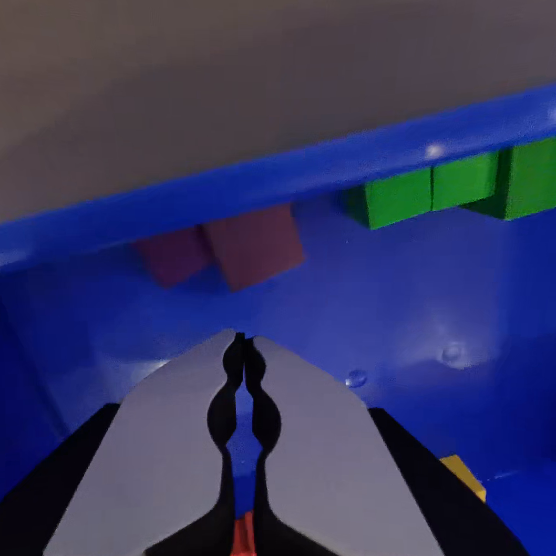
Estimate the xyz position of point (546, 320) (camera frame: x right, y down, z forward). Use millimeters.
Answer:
(116, 22, 196)

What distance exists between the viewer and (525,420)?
21.6 centimetres

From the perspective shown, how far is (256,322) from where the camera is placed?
166mm

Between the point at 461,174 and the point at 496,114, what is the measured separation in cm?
7.1

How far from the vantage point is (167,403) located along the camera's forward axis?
0.091 meters

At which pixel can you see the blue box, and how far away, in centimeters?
(65,235), 6.6 centimeters

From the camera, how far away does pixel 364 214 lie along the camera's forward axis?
14.3cm

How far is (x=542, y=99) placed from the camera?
71mm

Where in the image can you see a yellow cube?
(461, 475)

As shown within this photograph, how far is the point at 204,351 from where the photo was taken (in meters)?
0.111

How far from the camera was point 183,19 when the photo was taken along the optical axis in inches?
5.21

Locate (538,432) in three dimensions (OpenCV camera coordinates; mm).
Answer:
(135, 84, 221)

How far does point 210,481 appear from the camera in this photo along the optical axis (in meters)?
0.070
